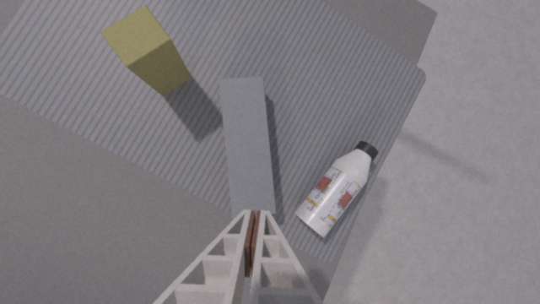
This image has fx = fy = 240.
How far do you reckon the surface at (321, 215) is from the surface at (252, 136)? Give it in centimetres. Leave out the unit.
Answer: 13.1
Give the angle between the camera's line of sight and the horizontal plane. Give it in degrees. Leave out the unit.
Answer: 81
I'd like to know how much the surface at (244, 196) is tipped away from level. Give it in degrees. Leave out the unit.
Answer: 0
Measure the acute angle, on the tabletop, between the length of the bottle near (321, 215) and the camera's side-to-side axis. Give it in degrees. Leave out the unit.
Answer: 50
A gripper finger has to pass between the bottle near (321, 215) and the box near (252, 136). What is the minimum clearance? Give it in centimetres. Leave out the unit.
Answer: 3.0
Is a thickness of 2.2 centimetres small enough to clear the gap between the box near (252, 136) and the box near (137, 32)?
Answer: Yes.
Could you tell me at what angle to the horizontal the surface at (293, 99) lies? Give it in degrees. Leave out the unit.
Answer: 0
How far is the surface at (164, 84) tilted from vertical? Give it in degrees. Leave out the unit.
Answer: 0
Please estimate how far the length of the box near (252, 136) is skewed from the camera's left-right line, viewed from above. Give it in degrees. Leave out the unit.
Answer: 84
